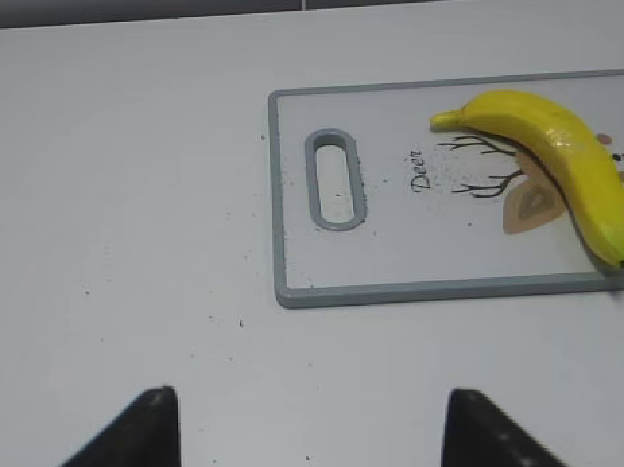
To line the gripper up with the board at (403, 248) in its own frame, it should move 7 cm right and 7 cm down.
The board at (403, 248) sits 33 cm from the gripper's fingertips.
